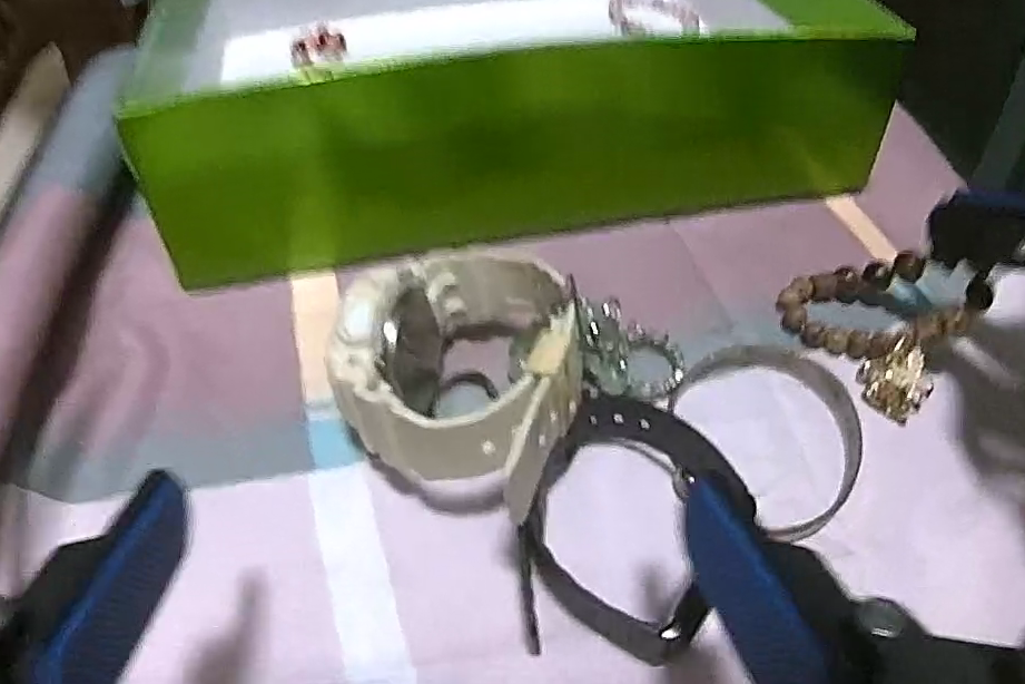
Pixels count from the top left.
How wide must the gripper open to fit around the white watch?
~5.9 cm

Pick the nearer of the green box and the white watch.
the white watch

